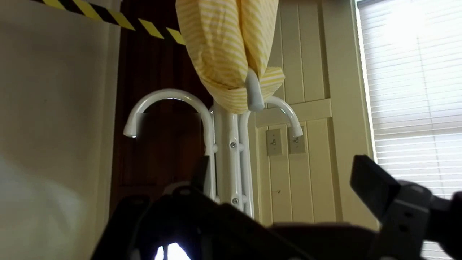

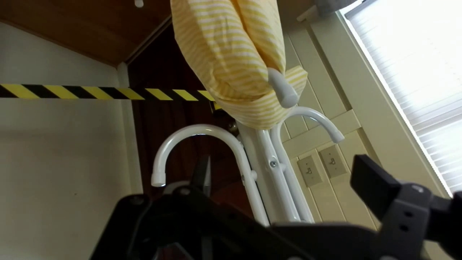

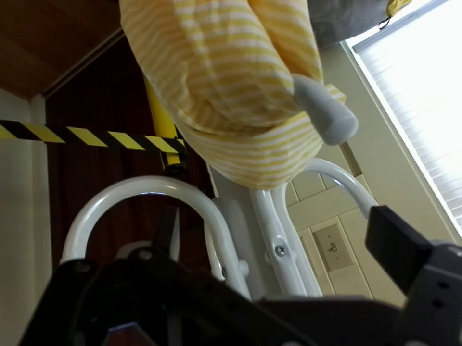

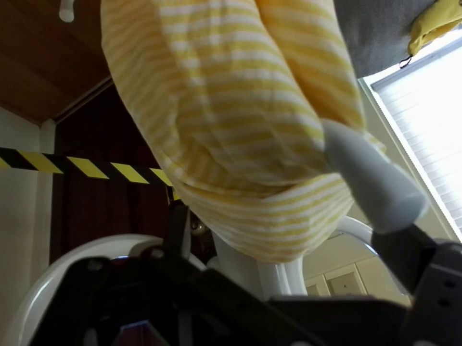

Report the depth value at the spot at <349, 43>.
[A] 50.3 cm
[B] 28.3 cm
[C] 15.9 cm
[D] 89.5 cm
D
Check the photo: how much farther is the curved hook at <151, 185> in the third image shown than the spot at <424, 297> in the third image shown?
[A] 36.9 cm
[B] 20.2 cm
B
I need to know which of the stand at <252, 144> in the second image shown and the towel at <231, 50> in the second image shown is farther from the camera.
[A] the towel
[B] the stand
B
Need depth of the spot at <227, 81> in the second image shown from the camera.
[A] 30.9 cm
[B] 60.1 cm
A
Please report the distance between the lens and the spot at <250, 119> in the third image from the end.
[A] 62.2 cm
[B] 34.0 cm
B
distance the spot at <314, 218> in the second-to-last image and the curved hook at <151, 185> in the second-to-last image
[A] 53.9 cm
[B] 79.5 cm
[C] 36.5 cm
B
